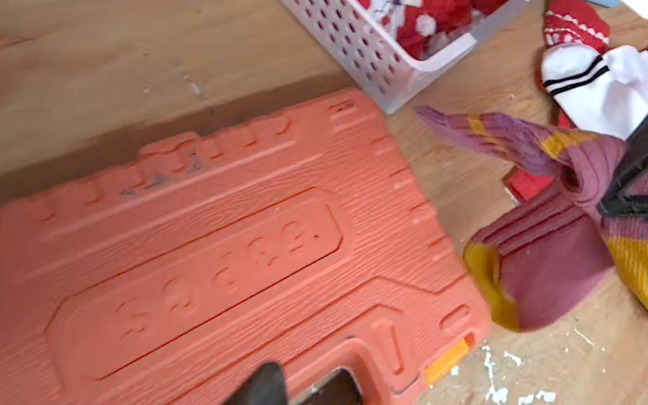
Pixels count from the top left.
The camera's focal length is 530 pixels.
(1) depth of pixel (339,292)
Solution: 33.7 cm.
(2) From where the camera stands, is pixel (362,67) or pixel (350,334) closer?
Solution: Pixel (350,334).
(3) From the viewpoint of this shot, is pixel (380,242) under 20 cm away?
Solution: No.
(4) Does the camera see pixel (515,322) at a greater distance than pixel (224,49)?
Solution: No.
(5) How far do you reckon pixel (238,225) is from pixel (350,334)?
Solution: 8.7 cm.
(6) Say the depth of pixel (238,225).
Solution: 34.1 cm.
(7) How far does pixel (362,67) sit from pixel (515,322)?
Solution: 22.1 cm.
